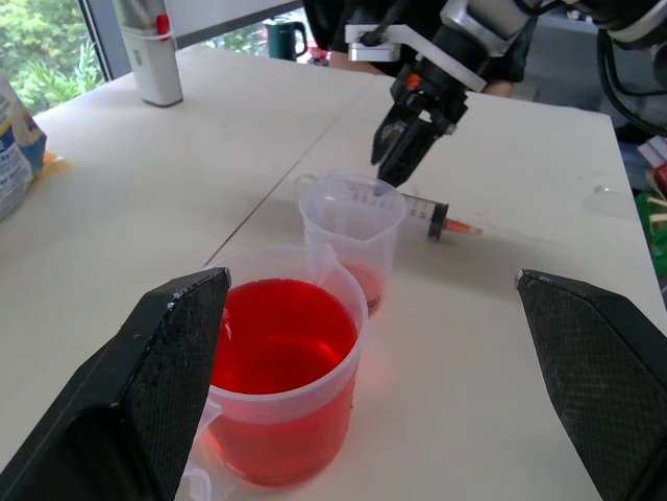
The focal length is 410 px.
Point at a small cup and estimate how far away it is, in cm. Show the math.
Position in the image: (352, 213)
Endpoints: (304, 228), (394, 251)
Size in the image = sqrt((394 - 304)^2 + (251 - 228)^2) = 93 px
Actual size ≈ 6.6 cm
Depth = focal length * actual size / size in the image = 410 * 6.6 / 93 = 29.1 cm
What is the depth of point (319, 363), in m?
0.24
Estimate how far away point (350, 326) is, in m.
0.21
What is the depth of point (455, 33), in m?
0.29
